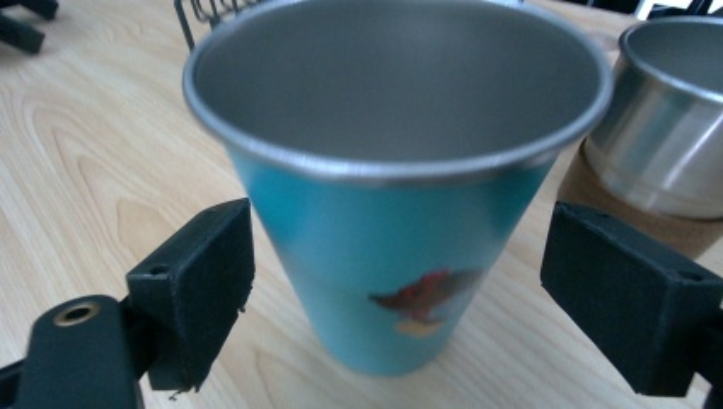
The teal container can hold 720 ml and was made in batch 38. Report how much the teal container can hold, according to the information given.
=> It can hold 720 ml.
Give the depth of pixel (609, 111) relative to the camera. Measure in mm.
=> 151 mm
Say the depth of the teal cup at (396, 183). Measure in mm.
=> 55 mm
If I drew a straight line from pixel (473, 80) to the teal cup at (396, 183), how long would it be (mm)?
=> 78 mm
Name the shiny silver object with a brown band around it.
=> It is a metal cup.
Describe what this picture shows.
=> A teal metal cup with a small reddish picture on its side stands on a light wood-grain surface between two black gripper fingers, with a bare metal cup with a brown band behind it on the right and part of a dark wire rack at the top.
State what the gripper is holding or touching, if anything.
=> The gripper doesn't appear to be holding or touching anything; its fingers are open on either side of the cup.
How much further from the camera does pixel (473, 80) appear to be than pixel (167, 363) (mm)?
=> 52 mm
